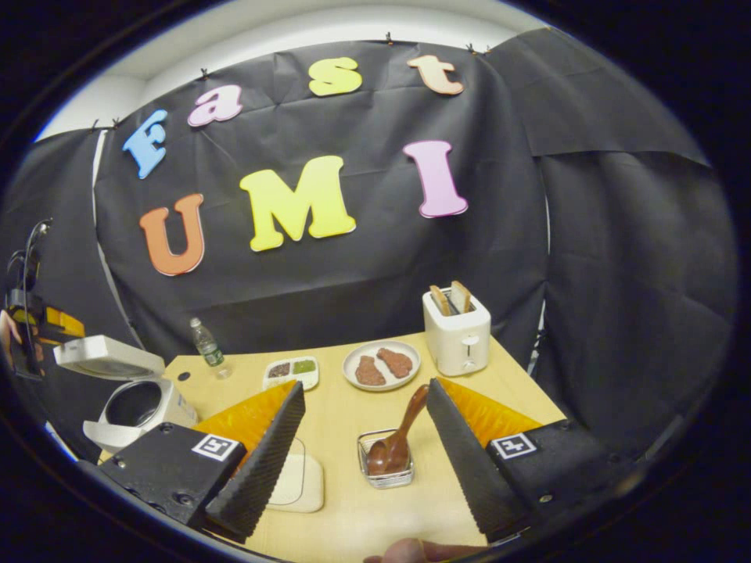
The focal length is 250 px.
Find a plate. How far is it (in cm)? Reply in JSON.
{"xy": [370, 349], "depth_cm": 69.3}
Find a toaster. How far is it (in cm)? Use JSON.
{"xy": [457, 333], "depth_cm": 49.4}
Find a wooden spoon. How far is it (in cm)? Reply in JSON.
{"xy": [390, 450], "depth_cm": 28.1}
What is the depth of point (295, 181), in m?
0.751
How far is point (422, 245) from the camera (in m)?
0.813
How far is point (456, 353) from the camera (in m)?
0.509
